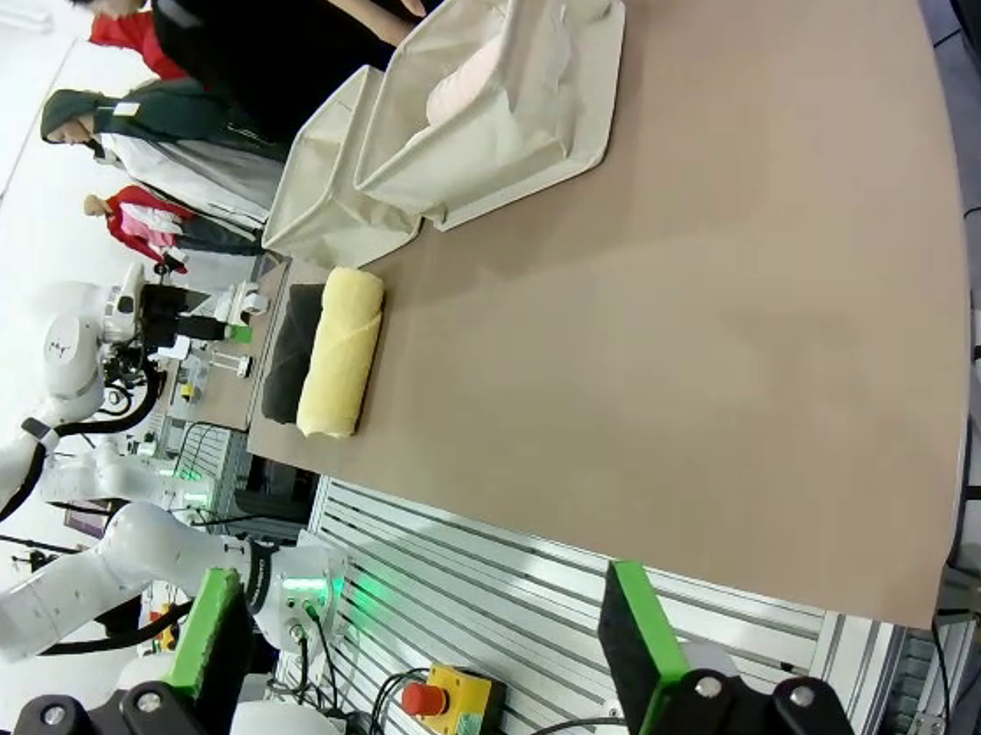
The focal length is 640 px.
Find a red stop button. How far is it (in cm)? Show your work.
Pixel: (429, 700)
Endpoints: (400, 699), (448, 699)
Apparent span = 448 - 400 = 48 px
Real span ≈ 5.2 cm
Distance = focal length × real span / apparent span = 640 × 5.2 / 48 = 69.3 cm
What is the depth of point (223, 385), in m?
2.313
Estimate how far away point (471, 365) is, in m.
0.619
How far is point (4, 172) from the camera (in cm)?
380.7
